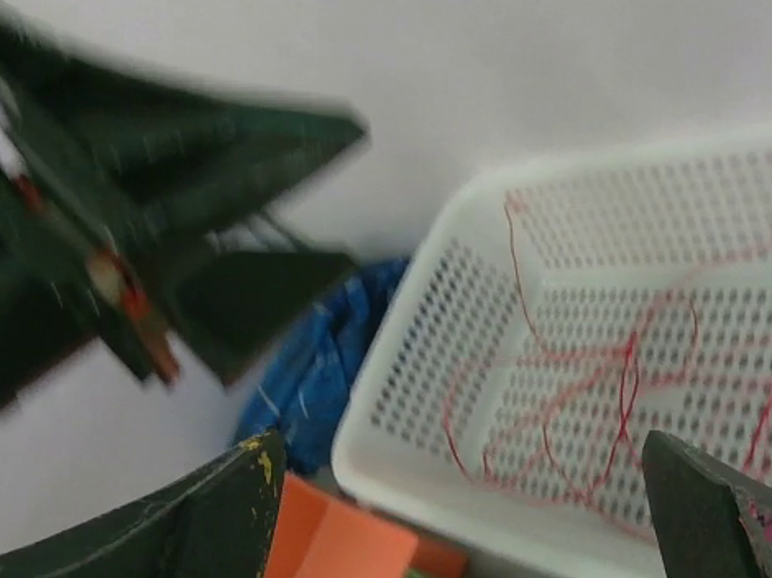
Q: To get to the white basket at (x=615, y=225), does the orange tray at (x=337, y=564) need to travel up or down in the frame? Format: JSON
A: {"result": "up"}
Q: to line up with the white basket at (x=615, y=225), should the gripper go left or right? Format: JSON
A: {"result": "right"}
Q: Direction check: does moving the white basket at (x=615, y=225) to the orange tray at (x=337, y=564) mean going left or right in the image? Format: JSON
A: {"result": "left"}
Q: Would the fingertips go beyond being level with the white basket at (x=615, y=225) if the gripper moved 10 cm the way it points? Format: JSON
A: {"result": false}
